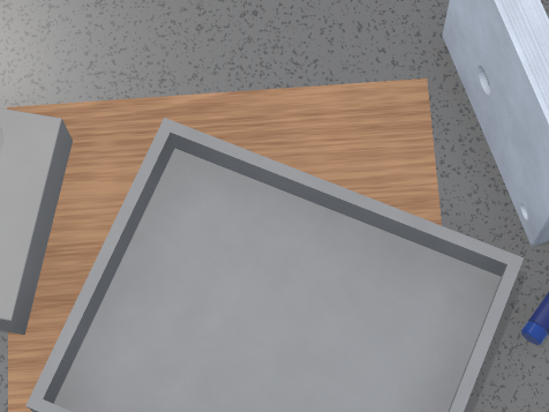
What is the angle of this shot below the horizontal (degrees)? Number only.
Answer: 71
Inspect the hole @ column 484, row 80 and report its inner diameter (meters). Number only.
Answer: 0.021
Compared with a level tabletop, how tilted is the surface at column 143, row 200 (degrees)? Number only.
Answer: 88
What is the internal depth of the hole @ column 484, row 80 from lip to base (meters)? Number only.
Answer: 0.005
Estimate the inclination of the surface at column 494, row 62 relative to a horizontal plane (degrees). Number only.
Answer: 90
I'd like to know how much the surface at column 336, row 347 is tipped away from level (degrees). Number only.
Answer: 0
